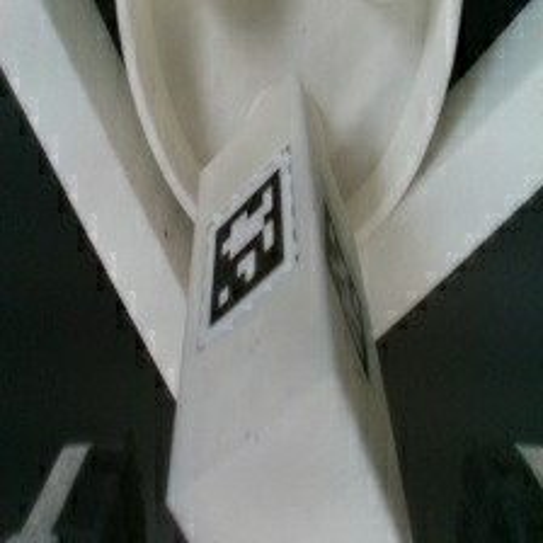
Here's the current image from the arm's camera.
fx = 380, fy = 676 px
Along the viewing direction, how far away is the surface at <469, 437>? Tell me briefly.

Somewhere near 176 millimeters.

Camera-to-surface at <195, 258> range? Answer in a sentence.

Its depth is about 101 millimeters.

depth of the surface at <430, 423>
Answer in a sentence.

Its depth is about 175 millimeters.

Looking at this photo, is the surface at <338, 226> farther from the camera than the surface at <103, 393>?

No

